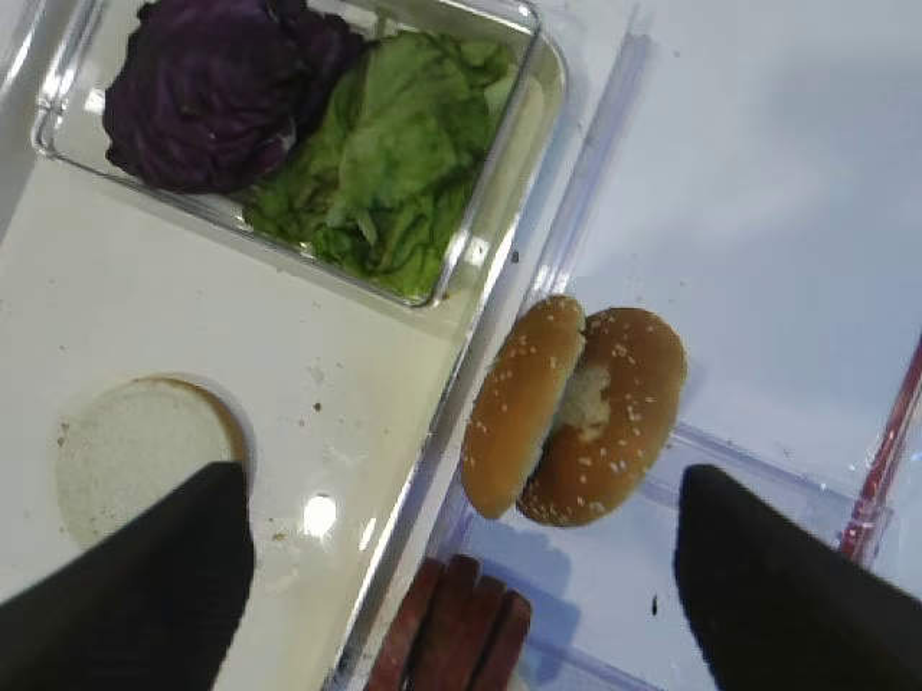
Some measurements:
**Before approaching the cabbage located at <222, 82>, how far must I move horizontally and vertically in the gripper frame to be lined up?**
Left by 102 mm, up by 59 mm.

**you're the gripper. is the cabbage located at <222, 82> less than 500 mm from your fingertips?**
Yes.

